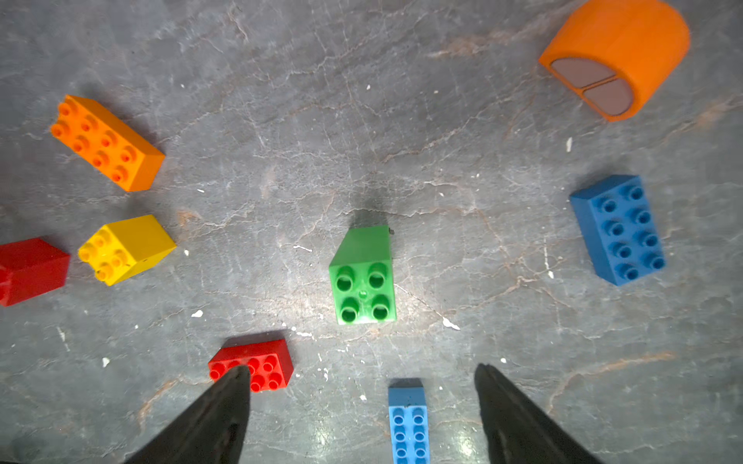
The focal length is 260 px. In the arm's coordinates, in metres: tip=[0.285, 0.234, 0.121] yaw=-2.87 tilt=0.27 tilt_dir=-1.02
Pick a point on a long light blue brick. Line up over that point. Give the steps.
Long light blue brick: at (407, 425)
Where the gripper would land: (371, 322)
Offset right in the picture ≈ 0.028 m
Offset up in the picture ≈ -0.125 m
Picture right, in the arm's axes = (cos(yaw), sin(yaw)) = (cos(-2.87), sin(-2.87)) = (-0.963, -0.268)
Picture up, in the arm's axes = (-sin(yaw), cos(yaw)) = (0.268, -0.963)
Move = offset right × picture right + offset up × picture up = 0.028 × (-0.963, -0.268) + (-0.125) × (0.268, -0.963) = (-0.060, 0.113) m
Target = tip + move = (0.285, 0.234) + (-0.060, 0.113) = (0.225, 0.347) m
Length of the move = √((-0.060)² + 0.113²) = 0.128 m
Lined up already (within 0.02 m)? 0.128 ≥ 0.02, so no
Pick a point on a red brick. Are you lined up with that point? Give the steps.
Red brick: at (257, 365)
Where the gripper would land: (371, 322)
Offset right in the picture ≈ -0.097 m
Offset up in the picture ≈ -0.078 m
Picture right, in the arm's axes = (cos(yaw), sin(yaw)) = (cos(-2.87), sin(-2.87)) = (-0.963, -0.268)
Picture up, in the arm's axes = (-sin(yaw), cos(yaw)) = (0.268, -0.963)
Move = offset right × picture right + offset up × picture up = -0.097 × (-0.963, -0.268) + (-0.078) × (0.268, -0.963) = (0.073, 0.101) m
Target = tip + move = (0.285, 0.234) + (0.073, 0.101) = (0.358, 0.335) m
Length of the move = √(0.073² + 0.101²) = 0.125 m
Lined up (within 0.02 m)? 0.125 ≥ 0.02, so no
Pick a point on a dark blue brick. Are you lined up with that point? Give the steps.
Dark blue brick: at (619, 229)
Where the gripper would land: (371, 322)
Offset right in the picture ≈ 0.161 m
Offset up in the picture ≈ 0.036 m
Picture right, in the arm's axes = (cos(yaw), sin(yaw)) = (cos(-2.87), sin(-2.87)) = (-0.963, -0.268)
Picture up, in the arm's axes = (-sin(yaw), cos(yaw)) = (0.268, -0.963)
Move = offset right × picture right + offset up × picture up = 0.161 × (-0.963, -0.268) + 0.036 × (0.268, -0.963) = (-0.145, -0.078) m
Target = tip + move = (0.285, 0.234) + (-0.145, -0.078) = (0.140, 0.156) m
Length of the move = √((-0.145)² + (-0.078)²) = 0.165 m
Lined up (within 0.02 m)? 0.165 ≥ 0.02, so no
